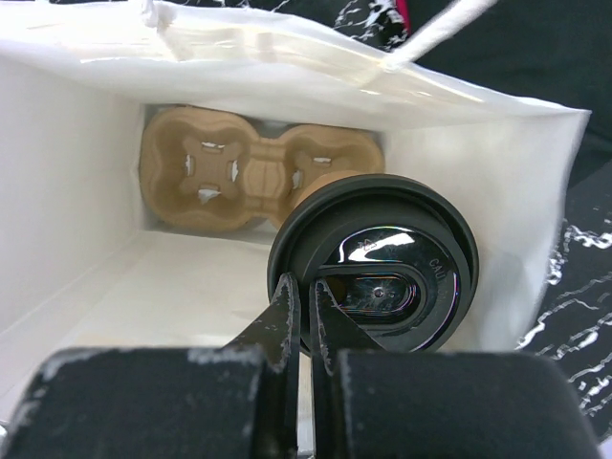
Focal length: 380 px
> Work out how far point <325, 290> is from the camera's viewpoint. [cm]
Approximately 12.2 centimeters.
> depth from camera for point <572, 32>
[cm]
It's about 31.4 centimeters away.
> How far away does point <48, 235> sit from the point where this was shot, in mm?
I'd estimate 189 millimeters.
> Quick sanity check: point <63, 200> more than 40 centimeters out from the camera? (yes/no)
No.
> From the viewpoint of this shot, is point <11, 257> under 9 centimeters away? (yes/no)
No.
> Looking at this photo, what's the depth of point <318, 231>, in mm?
141 millimeters from the camera.
